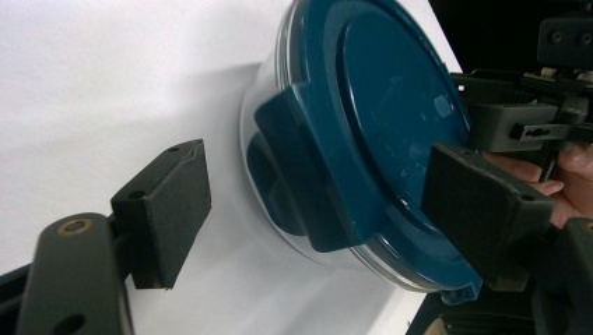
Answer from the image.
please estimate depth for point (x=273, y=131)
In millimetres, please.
Its depth is about 91 millimetres.
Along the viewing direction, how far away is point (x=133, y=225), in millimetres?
69 millimetres or so.
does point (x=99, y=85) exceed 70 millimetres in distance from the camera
yes
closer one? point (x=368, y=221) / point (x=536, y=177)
Pretty sure it's point (x=368, y=221).
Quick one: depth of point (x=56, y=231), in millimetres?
About 64 millimetres.
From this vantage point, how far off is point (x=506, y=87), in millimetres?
About 214 millimetres from the camera.
